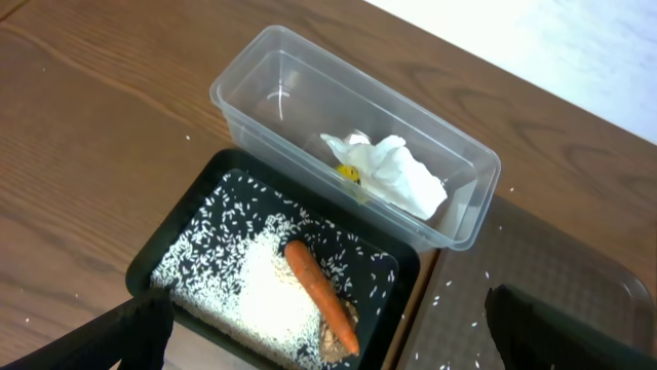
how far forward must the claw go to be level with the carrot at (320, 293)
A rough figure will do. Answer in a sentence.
The approach-axis offset between the TCP and the carrot at (320, 293) is 19 centimetres.
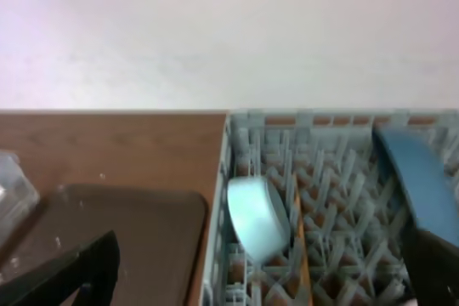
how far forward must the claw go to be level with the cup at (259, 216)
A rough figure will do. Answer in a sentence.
The approach-axis offset between the TCP and the cup at (259, 216) is 20 centimetres.
